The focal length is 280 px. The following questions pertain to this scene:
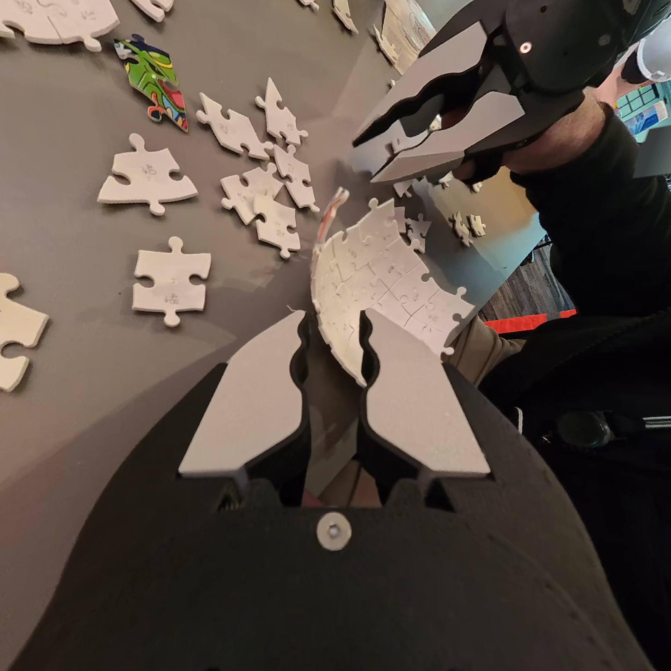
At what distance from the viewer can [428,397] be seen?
0.080 metres

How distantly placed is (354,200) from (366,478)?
0.635 ft

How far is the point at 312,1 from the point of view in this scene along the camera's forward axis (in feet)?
0.770

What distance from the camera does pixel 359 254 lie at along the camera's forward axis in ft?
0.566

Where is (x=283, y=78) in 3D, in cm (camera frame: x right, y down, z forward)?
(-3.6, -18.0, 19.7)

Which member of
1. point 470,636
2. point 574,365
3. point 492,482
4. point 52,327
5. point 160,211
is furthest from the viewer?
point 574,365

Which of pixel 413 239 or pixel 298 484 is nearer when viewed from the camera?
pixel 298 484

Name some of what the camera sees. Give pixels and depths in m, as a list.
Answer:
- partly built puzzle ball (381,275): 0.185 m

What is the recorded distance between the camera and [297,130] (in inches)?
7.65

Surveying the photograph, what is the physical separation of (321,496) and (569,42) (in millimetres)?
301

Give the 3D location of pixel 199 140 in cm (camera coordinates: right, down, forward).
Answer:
(-7.1, -10.2, 14.7)

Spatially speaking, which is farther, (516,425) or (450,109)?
(516,425)

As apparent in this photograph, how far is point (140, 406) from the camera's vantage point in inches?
4.19

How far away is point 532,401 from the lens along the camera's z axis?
0.252 meters

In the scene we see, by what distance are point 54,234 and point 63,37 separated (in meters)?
0.087

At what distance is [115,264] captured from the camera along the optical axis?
4.40 inches

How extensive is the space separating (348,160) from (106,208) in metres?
0.171

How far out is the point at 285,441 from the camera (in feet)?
0.223
